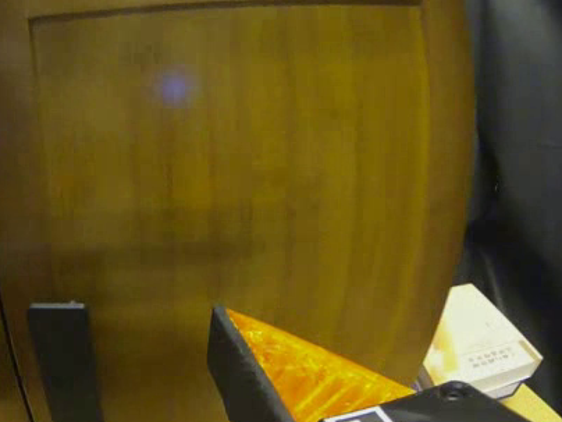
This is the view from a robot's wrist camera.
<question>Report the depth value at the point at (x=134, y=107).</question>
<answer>Relative to the camera, the point at (x=134, y=107) sits at a depth of 18.4 cm.</answer>
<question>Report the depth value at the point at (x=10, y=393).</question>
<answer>Relative to the camera, the point at (x=10, y=393) sits at a depth of 22.6 cm.</answer>
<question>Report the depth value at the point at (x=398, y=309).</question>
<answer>Relative to the camera, the point at (x=398, y=309) sits at a depth of 27.1 cm.</answer>
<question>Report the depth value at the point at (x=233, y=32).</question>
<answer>Relative to the camera, the point at (x=233, y=32) sits at a depth of 18.5 cm.</answer>
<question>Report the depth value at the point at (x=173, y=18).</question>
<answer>Relative to the camera, the point at (x=173, y=18) sits at a depth of 17.5 cm.</answer>
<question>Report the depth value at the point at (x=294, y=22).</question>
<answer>Relative to the camera, the point at (x=294, y=22) sits at a depth of 19.2 cm.</answer>
